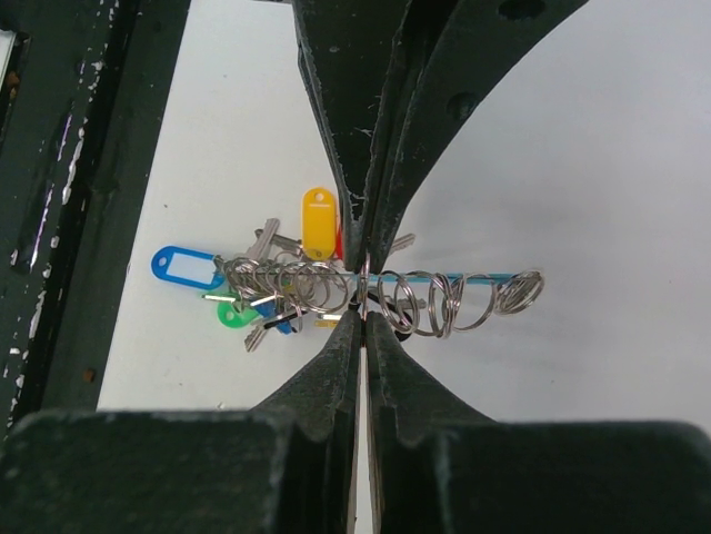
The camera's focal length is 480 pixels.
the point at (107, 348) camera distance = 11.6 inches.
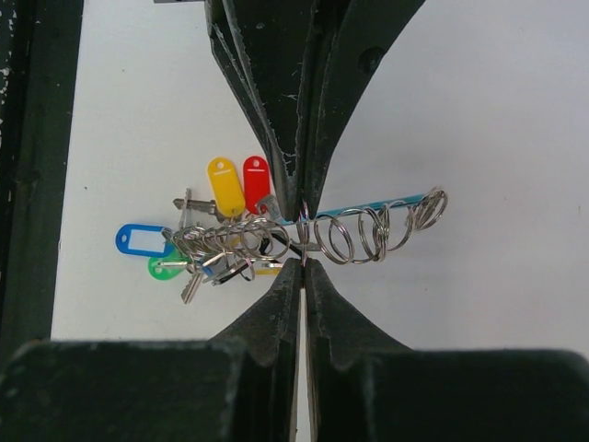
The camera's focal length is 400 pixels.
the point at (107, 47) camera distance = 12.1 inches.
